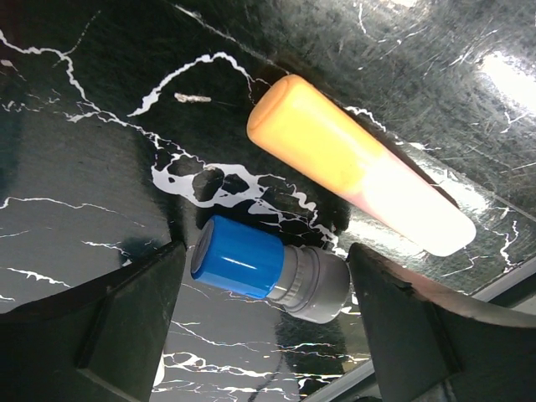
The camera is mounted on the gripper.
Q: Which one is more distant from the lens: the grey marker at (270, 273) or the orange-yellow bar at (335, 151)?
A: The grey marker lies farther out.
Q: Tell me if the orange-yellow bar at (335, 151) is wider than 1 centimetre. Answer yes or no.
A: yes
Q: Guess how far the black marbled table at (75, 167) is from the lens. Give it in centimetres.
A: It's 11.7 centimetres away.
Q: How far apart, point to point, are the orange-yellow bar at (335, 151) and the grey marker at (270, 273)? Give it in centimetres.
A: I'd say 5.5 centimetres.
